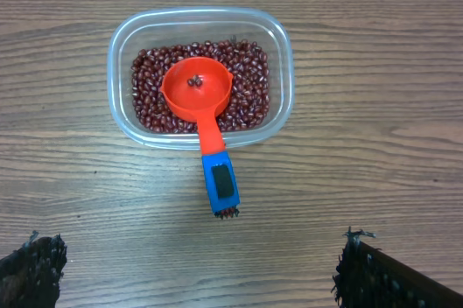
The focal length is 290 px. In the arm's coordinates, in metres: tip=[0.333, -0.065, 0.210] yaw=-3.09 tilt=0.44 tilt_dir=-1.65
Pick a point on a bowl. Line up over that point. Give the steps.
Bowl: at (167, 27)
Where the gripper would land: (194, 182)
Offset right in the picture: about -0.026 m
Offset up in the picture: about 0.146 m
Picture right, in the arm's axes = (cos(yaw), sin(yaw)) = (cos(-3.09), sin(-3.09)) = (-0.999, -0.052)
Picture up, in the arm's axes = (-sin(yaw), cos(yaw)) = (0.052, -0.999)
Move = offset right * picture right + offset up * picture up = -0.026 * (-0.999, -0.052) + 0.146 * (0.052, -0.999) = (0.034, -0.145) m
Target = tip + move = (0.333, -0.065) + (0.034, -0.145) = (0.367, -0.210) m
Distance to move = sqrt(0.034^2 + (-0.145)^2) = 0.149 m
Lined up to begin with (within 0.02 m)? 0.149 >= 0.02, so no
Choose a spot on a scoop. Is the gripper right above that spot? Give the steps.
Scoop: at (196, 102)
Where the gripper would land: (194, 182)
Offset right in the picture: about 0.001 m
Offset up in the picture: about 0.079 m
Picture right, in the arm's axes = (cos(yaw), sin(yaw)) = (cos(-3.09), sin(-3.09)) = (-0.999, -0.052)
Picture up, in the arm's axes = (-sin(yaw), cos(yaw)) = (0.052, -0.999)
Move = offset right * picture right + offset up * picture up = 0.001 * (-0.999, -0.052) + 0.079 * (0.052, -0.999) = (0.003, -0.079) m
Target = tip + move = (0.333, -0.065) + (0.003, -0.079) = (0.336, -0.144) m
Distance to move = sqrt(0.003^2 + (-0.079)^2) = 0.079 m
Lined up (within 0.02 m)? 0.079 >= 0.02, so no
